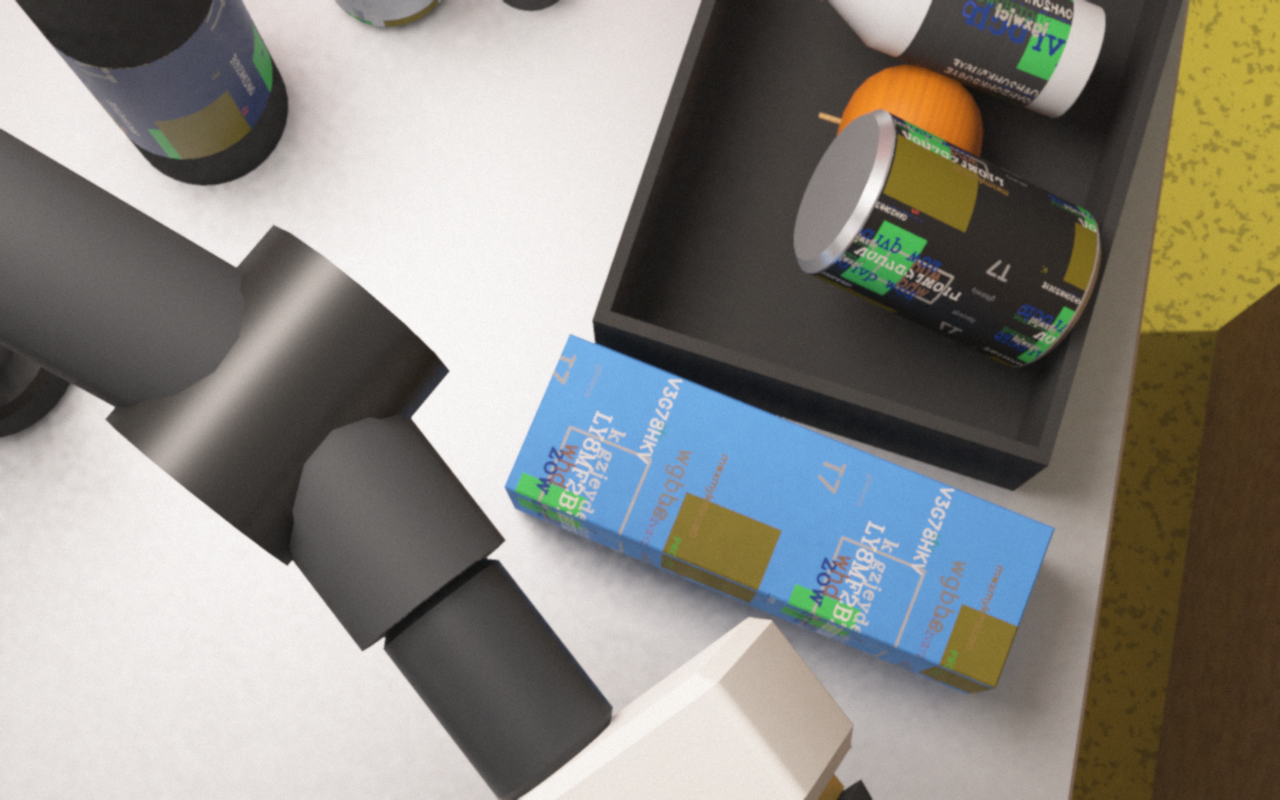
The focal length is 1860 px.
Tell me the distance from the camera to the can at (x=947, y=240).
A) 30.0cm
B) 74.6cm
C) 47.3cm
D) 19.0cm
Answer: B
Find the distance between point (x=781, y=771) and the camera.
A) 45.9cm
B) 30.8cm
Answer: A
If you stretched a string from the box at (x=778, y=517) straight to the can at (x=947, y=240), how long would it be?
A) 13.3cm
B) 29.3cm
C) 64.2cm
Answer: A
